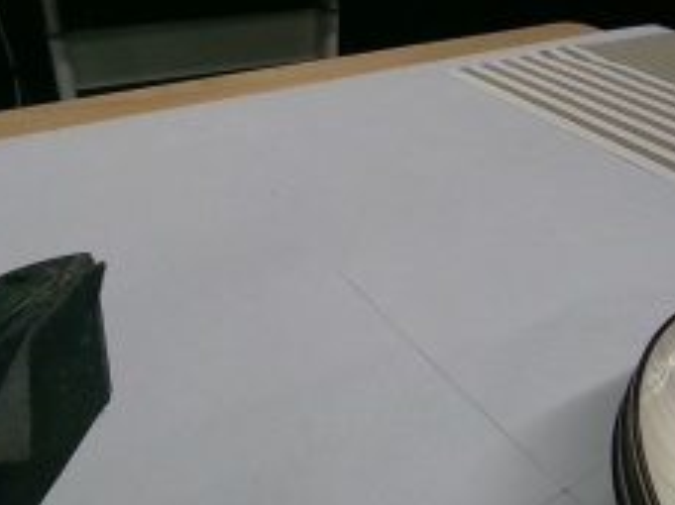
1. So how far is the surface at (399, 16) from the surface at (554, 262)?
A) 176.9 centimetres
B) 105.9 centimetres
A) 176.9 centimetres
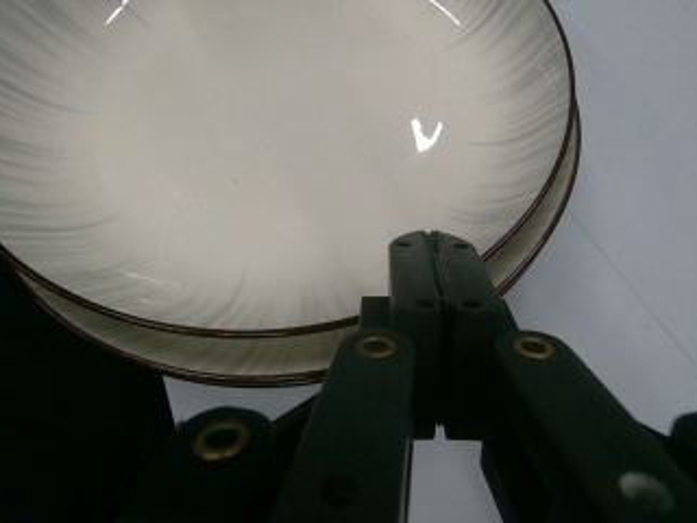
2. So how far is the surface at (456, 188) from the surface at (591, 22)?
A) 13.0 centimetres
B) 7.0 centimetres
A) 13.0 centimetres
